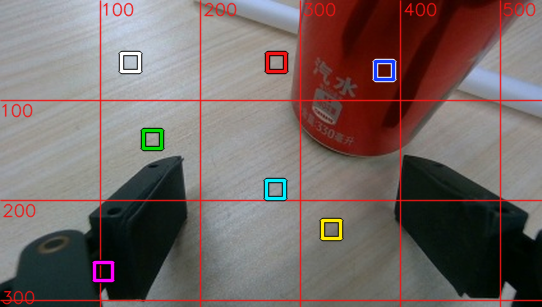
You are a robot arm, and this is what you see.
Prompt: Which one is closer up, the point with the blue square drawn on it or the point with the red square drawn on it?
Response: point with the blue square drawn on it

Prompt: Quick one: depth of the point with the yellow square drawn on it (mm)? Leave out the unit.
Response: 101

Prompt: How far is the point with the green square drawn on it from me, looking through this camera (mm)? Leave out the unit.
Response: 118

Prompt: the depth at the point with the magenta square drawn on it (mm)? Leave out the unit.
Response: 61

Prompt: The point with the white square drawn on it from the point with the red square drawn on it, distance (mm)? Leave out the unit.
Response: 74

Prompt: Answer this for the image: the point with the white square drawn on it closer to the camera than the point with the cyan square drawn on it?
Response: no

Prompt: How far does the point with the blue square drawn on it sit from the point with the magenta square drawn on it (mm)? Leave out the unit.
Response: 84

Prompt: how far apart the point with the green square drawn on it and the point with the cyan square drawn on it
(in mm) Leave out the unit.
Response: 57

